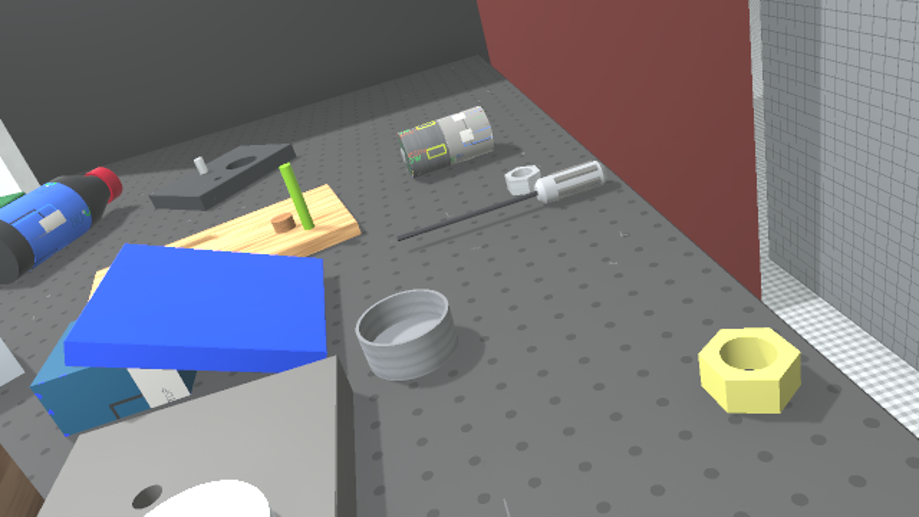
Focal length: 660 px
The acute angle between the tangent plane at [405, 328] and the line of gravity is 89°.
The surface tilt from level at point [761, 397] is 90°.
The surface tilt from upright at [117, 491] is 90°.
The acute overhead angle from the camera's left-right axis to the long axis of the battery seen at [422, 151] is 16°.
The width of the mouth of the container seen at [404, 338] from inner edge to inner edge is 3.7 cm.
